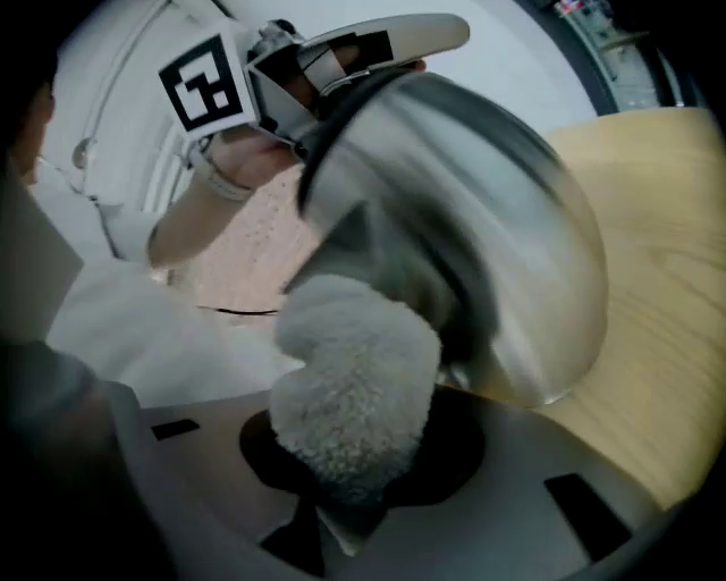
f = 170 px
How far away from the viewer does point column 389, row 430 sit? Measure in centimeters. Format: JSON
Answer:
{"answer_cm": 5.6}
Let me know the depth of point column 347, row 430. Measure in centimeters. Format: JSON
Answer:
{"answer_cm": 5.5}
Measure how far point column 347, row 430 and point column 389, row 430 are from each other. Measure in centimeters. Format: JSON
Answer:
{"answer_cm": 1.6}
